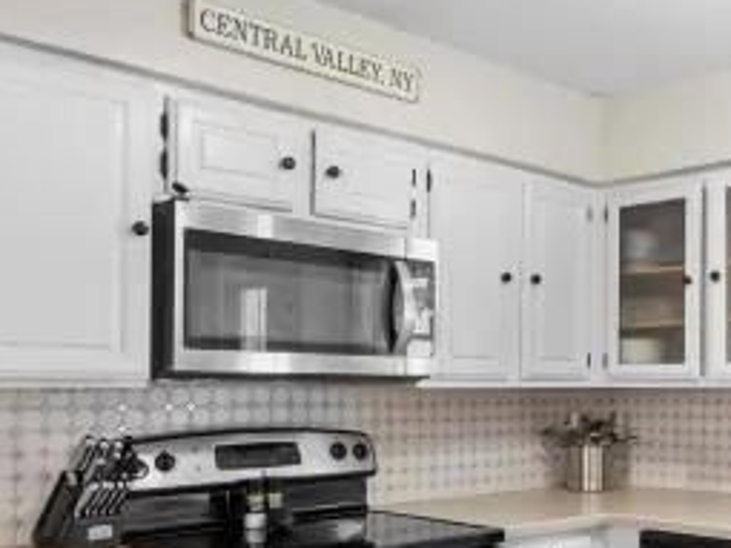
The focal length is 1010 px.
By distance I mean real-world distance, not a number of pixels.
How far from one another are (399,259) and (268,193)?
1.34ft

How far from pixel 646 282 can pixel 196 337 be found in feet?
5.60

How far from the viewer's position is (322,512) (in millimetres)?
3105

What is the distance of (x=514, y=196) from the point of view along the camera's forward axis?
3484 millimetres

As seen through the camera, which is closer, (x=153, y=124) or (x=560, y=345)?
(x=153, y=124)

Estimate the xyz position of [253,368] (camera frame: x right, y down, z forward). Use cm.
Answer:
(-26, 25, 271)

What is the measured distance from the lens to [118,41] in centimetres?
268

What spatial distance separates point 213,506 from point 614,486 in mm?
1665

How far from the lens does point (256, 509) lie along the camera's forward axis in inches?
111

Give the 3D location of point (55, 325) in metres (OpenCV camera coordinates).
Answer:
(-0.67, 0.13, 2.53)

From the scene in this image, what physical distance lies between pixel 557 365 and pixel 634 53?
1.10 m

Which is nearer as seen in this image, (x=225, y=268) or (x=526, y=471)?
(x=225, y=268)

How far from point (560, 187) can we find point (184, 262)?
152 cm

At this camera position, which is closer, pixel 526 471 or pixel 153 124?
pixel 153 124

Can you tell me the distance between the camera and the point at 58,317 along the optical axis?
99.9 inches

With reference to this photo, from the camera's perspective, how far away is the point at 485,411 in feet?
12.4

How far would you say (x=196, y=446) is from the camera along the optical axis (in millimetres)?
2895

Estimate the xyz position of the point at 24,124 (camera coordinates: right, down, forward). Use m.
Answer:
(-0.72, -0.31, 2.53)

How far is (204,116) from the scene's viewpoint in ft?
9.20

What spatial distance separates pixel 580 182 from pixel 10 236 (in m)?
2.00

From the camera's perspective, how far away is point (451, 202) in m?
3.31
